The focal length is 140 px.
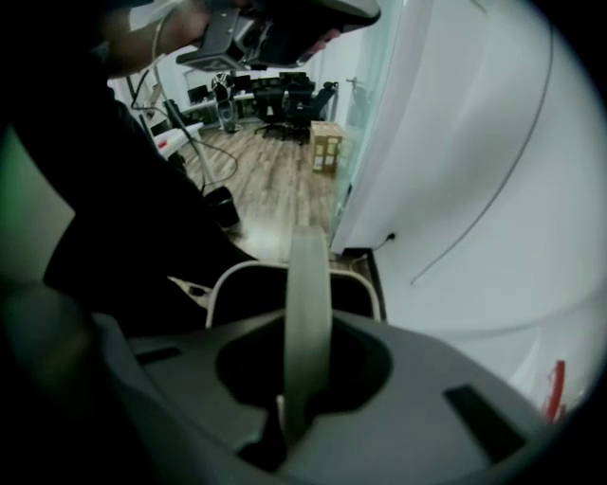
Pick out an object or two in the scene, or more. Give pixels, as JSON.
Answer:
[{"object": "container", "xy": [249, 283]}]

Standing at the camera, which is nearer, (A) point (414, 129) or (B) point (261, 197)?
(A) point (414, 129)

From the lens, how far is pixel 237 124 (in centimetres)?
252.3

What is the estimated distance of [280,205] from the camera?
4.173ft

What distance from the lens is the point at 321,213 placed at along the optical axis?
1.233 m

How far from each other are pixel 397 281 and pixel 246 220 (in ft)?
3.834

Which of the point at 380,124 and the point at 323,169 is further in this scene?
the point at 323,169

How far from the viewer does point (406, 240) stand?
60.6 cm

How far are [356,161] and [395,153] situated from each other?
17.7 cm

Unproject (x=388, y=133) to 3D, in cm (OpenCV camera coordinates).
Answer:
(26.5, -34.1, 35.5)

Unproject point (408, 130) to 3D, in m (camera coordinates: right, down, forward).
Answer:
(0.331, -0.352, 0.332)

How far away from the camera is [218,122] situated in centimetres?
302.6

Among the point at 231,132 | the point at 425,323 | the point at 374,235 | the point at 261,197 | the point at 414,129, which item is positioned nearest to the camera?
the point at 414,129

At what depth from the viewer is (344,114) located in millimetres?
1344

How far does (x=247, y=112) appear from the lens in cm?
302.3

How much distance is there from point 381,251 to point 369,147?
0.625 m

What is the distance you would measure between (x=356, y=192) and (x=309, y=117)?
2.124 meters

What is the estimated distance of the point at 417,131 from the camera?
325mm
